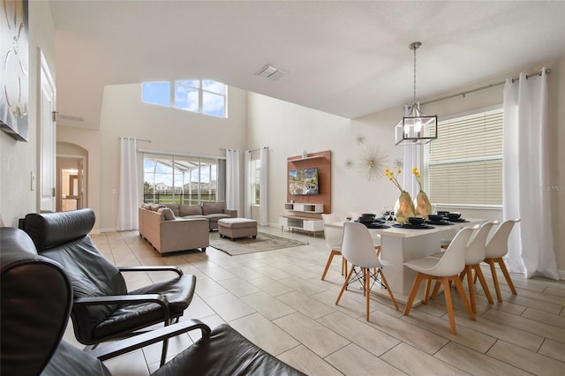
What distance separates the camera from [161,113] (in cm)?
804

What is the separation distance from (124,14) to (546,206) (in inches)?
210

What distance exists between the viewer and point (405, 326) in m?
2.15

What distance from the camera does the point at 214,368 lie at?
1.04 meters

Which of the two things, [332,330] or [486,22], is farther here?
[486,22]

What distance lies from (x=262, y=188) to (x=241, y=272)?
16.9ft

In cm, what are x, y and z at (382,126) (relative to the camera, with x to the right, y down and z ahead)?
(205, -126, 524)

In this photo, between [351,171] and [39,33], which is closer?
[39,33]

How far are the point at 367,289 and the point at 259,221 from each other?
6.67 meters

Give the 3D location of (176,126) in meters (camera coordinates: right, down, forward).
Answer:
(-3.45, -1.99, 8.29)

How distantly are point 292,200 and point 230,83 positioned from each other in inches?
173

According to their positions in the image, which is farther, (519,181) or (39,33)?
(519,181)

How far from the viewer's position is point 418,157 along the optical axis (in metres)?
4.58

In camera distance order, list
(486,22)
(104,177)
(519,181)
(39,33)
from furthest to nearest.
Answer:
(104,177) → (519,181) → (486,22) → (39,33)

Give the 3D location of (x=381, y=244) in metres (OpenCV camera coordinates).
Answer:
(1.07, 0.61, 2.76)

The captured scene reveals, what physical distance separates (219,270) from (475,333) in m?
2.93

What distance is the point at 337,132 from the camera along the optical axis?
6.31m

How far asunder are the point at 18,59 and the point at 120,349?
4.56 feet

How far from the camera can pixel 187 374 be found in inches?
39.9

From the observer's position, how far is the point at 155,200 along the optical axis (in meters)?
8.06

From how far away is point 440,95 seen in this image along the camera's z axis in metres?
4.39

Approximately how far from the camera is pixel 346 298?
270cm

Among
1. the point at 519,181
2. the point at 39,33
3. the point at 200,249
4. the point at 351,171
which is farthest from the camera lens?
the point at 351,171
